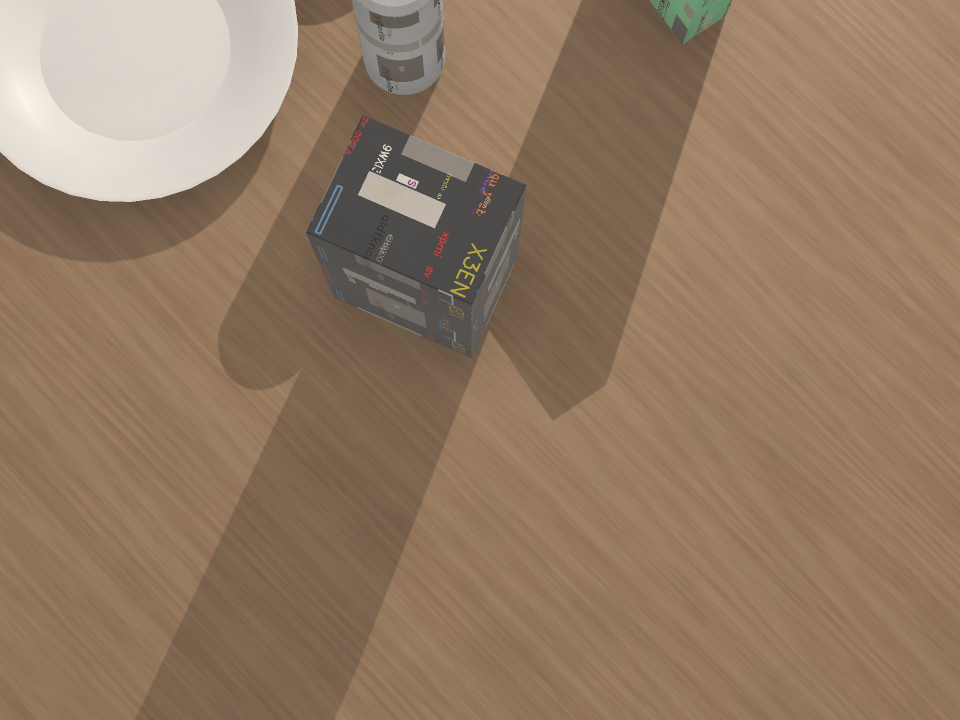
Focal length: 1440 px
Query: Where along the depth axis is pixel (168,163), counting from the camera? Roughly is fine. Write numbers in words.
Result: ninety-two centimetres
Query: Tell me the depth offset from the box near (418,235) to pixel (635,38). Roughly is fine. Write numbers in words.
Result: nineteen centimetres
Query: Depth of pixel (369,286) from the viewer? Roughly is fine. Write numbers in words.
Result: eighty-three centimetres
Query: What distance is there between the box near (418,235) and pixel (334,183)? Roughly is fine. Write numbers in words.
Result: five centimetres
